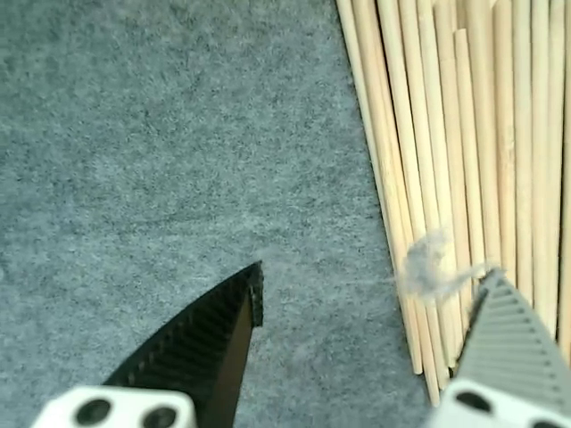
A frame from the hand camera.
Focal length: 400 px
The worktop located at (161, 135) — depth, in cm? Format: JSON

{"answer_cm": 16.7}

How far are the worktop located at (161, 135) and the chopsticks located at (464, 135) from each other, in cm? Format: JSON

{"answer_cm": 12.0}

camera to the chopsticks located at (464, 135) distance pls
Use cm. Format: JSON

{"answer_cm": 15.2}

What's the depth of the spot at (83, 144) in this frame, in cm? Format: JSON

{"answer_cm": 17.1}

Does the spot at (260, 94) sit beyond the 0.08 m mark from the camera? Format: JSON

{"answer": true}

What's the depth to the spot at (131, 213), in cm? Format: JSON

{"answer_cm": 17.9}

